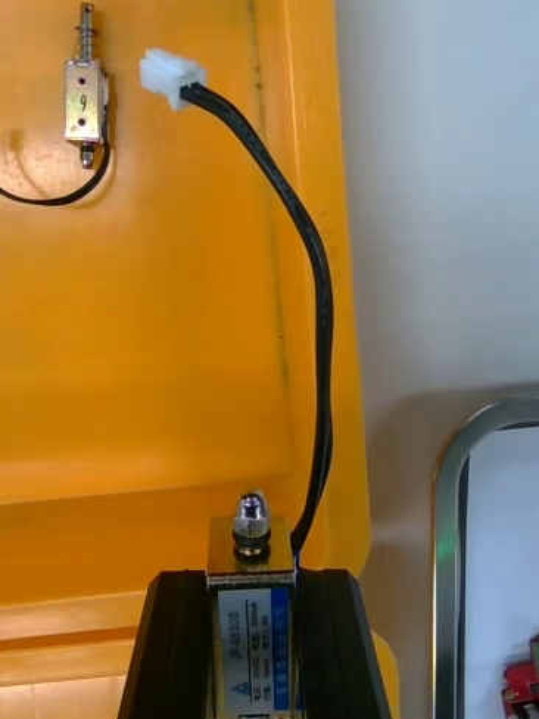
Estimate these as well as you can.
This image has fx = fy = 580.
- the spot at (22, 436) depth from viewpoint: 26.3 centimetres
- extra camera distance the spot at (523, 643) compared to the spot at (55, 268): 6.7 centimetres
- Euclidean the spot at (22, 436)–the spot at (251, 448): 10.4 centimetres
